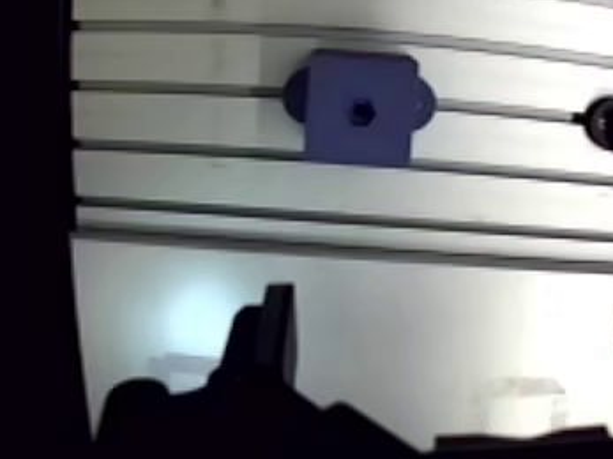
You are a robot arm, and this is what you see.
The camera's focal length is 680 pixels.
Q1. Measure the straight-line distance from the blue block at (384, 127) to the black oval holder at (606, 124). Tell me briefly.
A1. Straight line: 0.195 metres.

Q2. What is the Euclidean distance between pixel (207, 163) and the slotted aluminium table at (481, 37)? Answer in a sentence.
A2. I get 0.242 metres.

Q3. Pixel (159, 355) is it farther from camera than the black oval holder at (606, 124)? Write 1 for yes and 0 for no.
A3. 1

